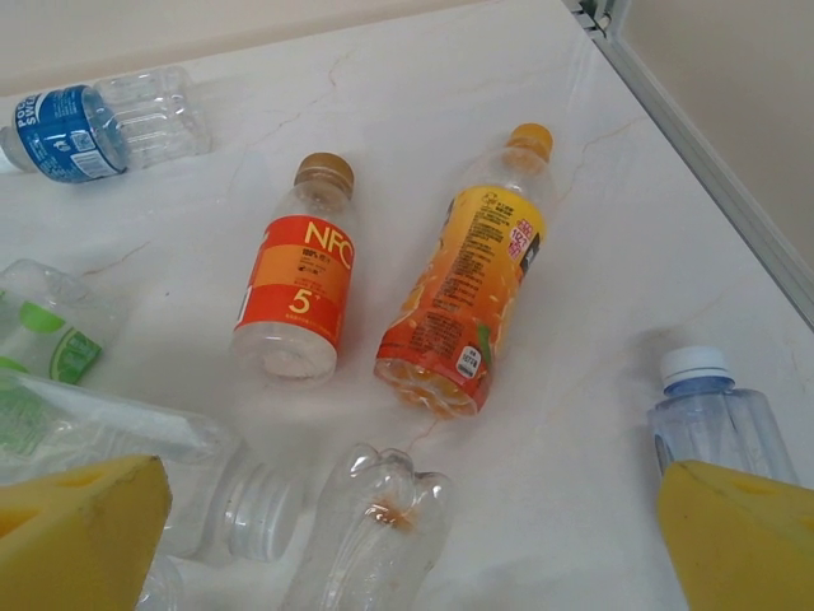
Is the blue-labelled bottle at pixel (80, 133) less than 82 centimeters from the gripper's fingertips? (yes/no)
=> Yes
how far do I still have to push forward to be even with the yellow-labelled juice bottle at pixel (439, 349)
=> Something like 14.1 centimeters.
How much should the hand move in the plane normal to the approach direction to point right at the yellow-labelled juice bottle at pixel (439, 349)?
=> Move the gripper 1.4 centimeters to the right and 5.7 centimeters down.
